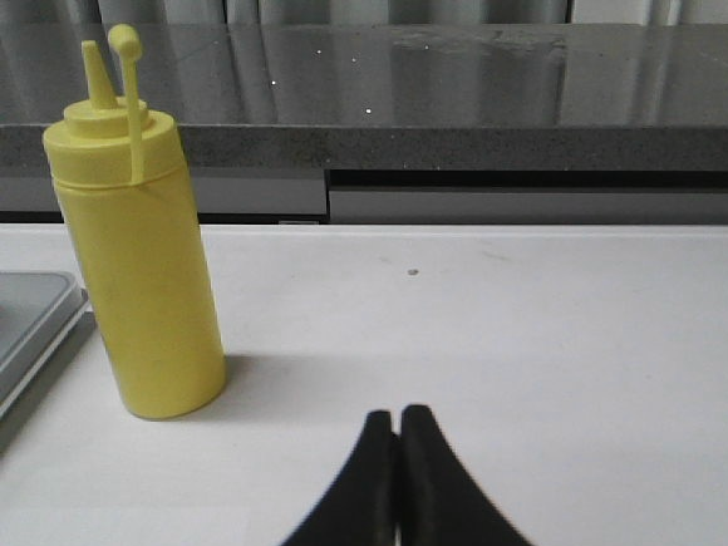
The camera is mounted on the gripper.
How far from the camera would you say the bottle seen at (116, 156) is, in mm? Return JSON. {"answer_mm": 284}
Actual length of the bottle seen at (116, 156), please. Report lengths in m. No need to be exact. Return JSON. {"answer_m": 0.20}
